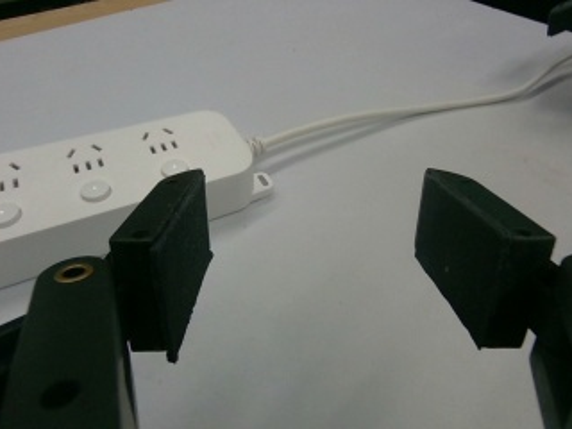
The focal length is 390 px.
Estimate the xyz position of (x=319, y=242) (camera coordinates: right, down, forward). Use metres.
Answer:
(0.020, 0.016, 0.231)

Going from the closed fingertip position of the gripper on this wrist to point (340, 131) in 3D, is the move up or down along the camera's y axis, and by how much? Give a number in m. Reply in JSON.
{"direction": "up", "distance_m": 0.068}

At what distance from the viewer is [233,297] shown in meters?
0.20

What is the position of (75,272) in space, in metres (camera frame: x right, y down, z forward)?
(-0.041, 0.011, 0.076)

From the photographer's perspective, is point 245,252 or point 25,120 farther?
point 25,120

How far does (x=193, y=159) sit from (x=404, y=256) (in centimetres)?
13.5

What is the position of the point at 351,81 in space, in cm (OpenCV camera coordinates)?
(6.2, -12.6, 36.6)

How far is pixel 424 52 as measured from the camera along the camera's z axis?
1.382ft

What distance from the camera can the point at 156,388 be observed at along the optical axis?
169 millimetres

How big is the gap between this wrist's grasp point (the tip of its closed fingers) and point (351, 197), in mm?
151

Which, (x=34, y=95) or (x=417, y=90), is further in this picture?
(x=417, y=90)

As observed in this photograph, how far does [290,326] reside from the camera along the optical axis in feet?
0.63

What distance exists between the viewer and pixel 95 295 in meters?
0.07

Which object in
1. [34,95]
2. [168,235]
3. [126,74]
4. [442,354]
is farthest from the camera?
[126,74]

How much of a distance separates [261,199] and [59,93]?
0.20m

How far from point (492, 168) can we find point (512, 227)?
24.1cm

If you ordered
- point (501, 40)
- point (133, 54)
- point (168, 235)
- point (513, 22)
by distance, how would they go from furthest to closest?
point (513, 22)
point (501, 40)
point (133, 54)
point (168, 235)

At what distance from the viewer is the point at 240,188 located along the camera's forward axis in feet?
0.75

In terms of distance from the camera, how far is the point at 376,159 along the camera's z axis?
0.29 meters

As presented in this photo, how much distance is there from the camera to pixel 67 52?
14.37 inches

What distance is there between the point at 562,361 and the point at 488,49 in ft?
1.53

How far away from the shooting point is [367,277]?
216 millimetres

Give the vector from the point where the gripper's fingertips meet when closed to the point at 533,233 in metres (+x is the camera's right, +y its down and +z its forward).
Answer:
(0.039, 0.002, -0.035)

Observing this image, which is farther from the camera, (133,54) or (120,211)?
(133,54)

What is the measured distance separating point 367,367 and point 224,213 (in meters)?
0.12

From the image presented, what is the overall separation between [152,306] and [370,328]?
0.14 m

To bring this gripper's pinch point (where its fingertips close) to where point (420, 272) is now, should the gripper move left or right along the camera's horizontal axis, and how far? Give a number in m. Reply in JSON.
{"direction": "right", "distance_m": 0.067}
